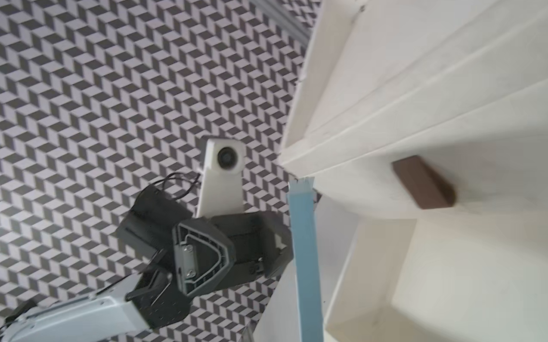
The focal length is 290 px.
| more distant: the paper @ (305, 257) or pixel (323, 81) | pixel (323, 81) |
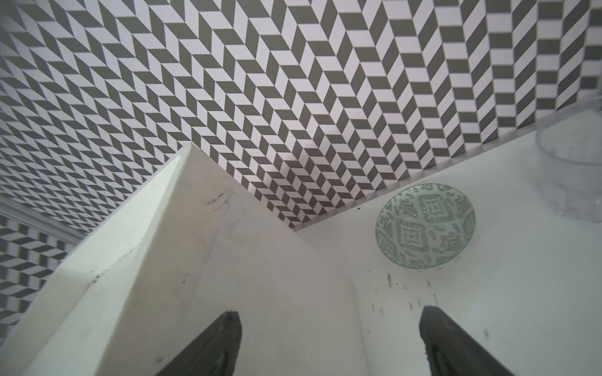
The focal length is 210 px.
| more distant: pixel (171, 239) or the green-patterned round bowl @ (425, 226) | the green-patterned round bowl @ (425, 226) |
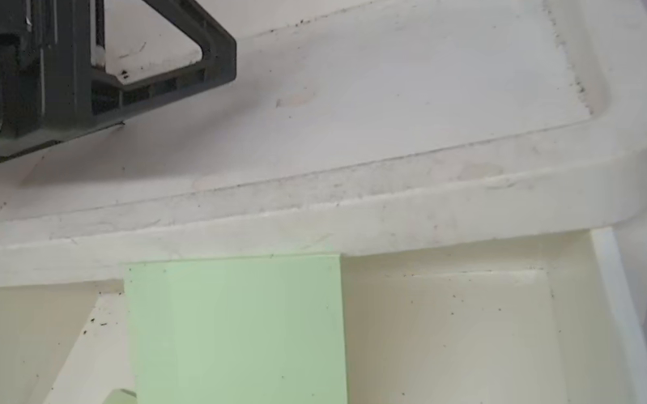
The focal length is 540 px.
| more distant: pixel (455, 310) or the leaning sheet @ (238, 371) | pixel (455, 310) |
